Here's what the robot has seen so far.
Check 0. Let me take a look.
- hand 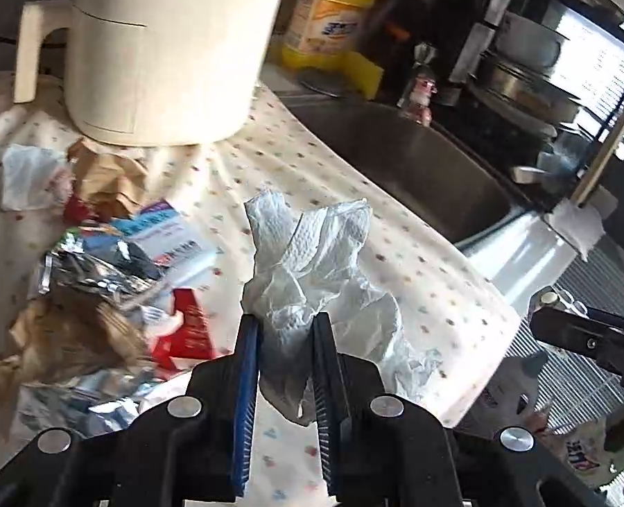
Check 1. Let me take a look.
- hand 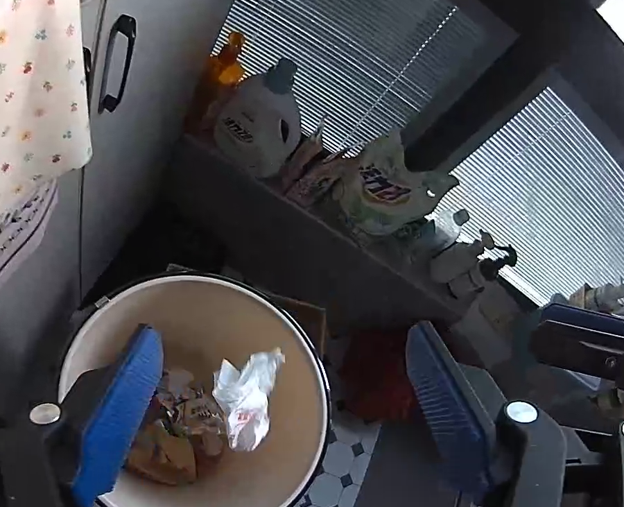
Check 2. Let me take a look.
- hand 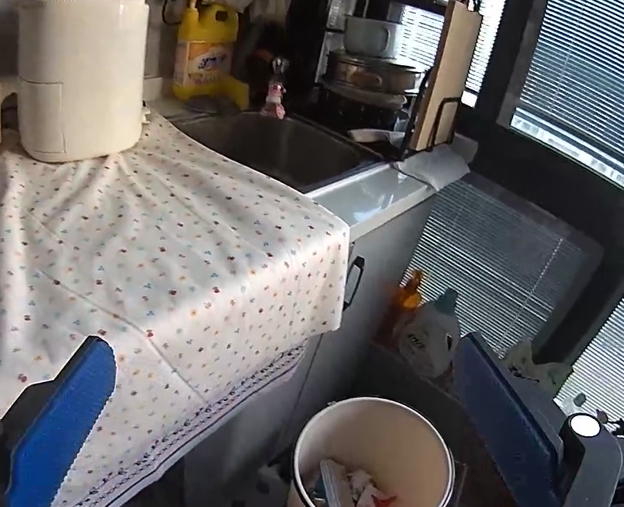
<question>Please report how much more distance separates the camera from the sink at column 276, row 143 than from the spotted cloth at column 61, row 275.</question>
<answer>About 537 millimetres</answer>
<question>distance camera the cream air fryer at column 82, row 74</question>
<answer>About 492 millimetres</answer>
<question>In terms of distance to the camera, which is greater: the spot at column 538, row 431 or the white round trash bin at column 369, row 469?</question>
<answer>The white round trash bin at column 369, row 469</answer>
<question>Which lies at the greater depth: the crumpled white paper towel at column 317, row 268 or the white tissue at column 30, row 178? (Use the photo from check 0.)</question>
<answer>The white tissue</answer>
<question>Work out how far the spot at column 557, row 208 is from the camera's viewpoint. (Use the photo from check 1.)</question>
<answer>About 830 millimetres</answer>
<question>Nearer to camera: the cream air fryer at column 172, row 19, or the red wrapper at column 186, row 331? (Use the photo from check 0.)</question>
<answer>The red wrapper</answer>
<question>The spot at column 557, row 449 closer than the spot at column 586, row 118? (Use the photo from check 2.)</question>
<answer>Yes</answer>
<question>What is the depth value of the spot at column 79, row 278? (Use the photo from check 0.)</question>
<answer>About 213 millimetres</answer>
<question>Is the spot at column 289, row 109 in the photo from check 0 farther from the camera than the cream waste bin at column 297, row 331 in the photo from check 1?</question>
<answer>Yes</answer>
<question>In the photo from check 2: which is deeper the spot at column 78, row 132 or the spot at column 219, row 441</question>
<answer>The spot at column 219, row 441</answer>
